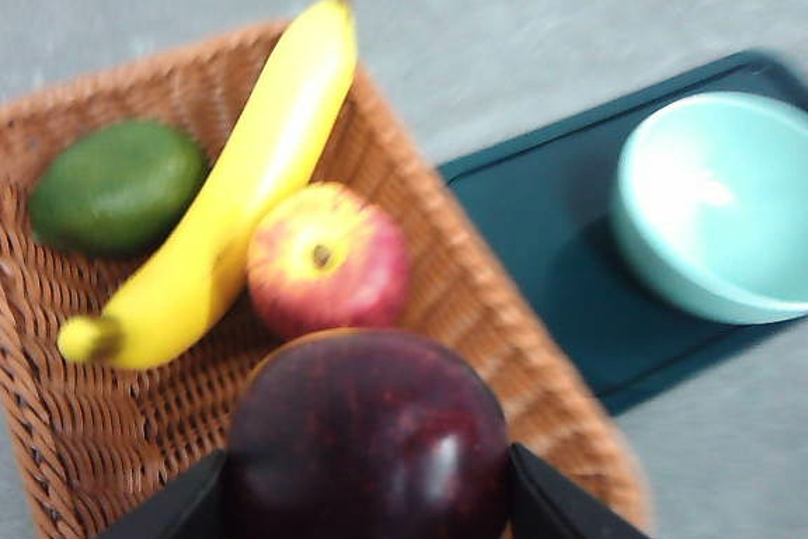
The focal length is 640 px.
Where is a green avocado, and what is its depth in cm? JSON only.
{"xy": [117, 184], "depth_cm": 28.4}
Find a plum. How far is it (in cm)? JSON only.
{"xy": [368, 480], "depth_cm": 10.0}
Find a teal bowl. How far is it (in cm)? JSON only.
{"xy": [714, 205], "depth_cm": 36.2}
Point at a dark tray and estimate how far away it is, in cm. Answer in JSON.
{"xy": [540, 277], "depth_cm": 34.0}
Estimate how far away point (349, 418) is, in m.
0.103
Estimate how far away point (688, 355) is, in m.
0.323
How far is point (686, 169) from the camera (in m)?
0.358
